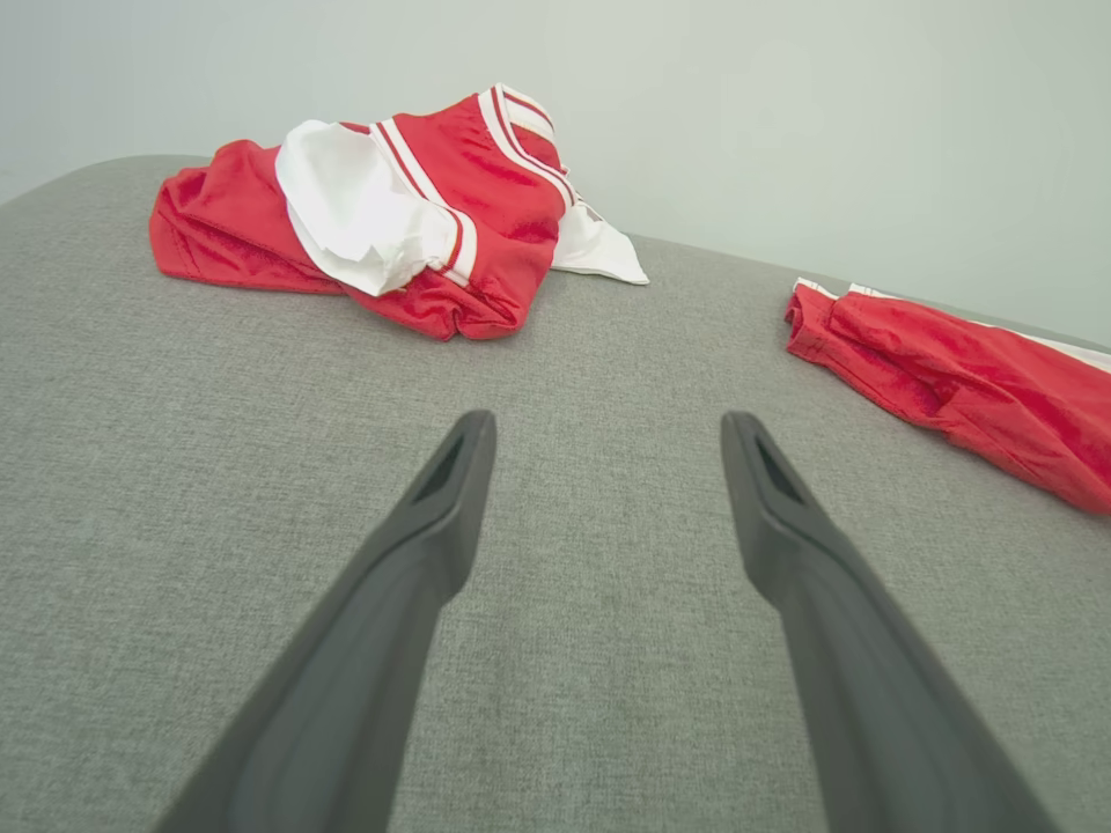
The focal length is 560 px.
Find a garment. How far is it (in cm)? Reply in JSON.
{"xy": [417, 212], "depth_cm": 27.4}
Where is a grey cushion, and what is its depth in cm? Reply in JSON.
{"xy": [144, 437], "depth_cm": 20.7}
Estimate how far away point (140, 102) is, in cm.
52.5
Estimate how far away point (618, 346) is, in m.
0.31
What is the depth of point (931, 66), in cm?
54.5
